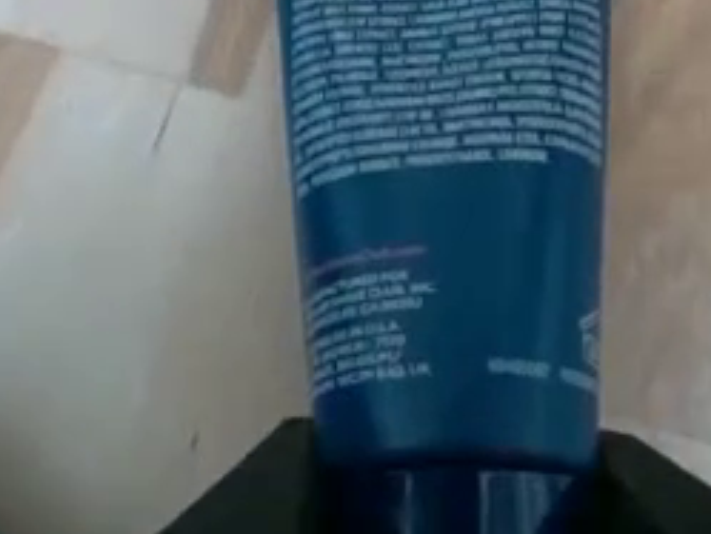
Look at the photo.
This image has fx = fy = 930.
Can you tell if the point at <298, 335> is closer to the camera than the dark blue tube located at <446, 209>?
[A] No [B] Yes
A
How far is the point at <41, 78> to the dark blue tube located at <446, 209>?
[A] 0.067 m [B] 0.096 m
A
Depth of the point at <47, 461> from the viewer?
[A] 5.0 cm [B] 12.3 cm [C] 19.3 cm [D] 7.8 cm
B
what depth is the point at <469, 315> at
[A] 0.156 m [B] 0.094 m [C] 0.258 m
B
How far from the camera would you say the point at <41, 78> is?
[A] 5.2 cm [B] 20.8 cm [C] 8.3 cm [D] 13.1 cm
D
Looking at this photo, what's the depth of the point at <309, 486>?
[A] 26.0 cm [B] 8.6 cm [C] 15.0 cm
B
